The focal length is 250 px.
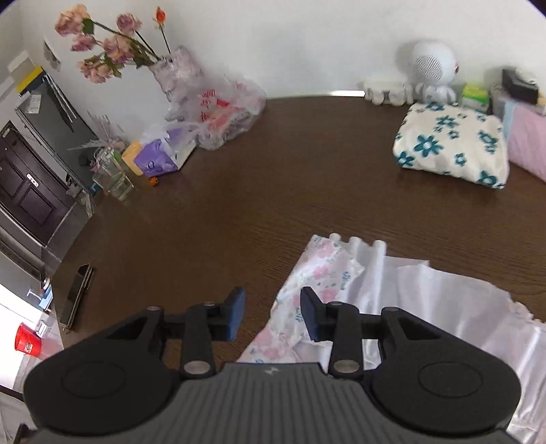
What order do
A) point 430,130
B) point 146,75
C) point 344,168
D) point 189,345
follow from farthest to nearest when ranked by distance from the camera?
point 146,75 > point 344,168 > point 430,130 > point 189,345

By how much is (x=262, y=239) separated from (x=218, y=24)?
1.913ft

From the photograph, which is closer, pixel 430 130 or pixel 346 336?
pixel 346 336

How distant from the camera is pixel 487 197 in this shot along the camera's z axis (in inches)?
9.12

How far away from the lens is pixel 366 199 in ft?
1.00

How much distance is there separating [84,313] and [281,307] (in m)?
0.42

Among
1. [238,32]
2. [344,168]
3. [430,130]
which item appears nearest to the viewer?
[430,130]

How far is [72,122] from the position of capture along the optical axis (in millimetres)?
2068

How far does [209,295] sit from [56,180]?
4428 millimetres

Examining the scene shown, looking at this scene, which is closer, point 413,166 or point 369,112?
point 413,166

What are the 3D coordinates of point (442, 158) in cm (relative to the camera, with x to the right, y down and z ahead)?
(20.2, -8.6, 24.7)

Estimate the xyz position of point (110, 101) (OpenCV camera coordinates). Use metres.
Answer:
(-1.146, -0.908, 1.352)

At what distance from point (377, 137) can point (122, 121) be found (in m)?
1.82

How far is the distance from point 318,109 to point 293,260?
35.9 centimetres

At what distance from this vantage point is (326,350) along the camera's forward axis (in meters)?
0.21

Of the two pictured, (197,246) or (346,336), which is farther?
(197,246)

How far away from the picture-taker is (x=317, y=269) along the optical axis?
0.779 feet

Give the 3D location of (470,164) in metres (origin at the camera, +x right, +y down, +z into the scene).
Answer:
(0.230, -0.078, 0.225)

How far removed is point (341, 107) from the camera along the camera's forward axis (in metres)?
0.46

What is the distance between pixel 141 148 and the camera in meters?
0.56

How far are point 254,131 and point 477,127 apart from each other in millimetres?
434

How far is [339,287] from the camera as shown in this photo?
0.22 m

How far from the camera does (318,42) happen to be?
0.42 m
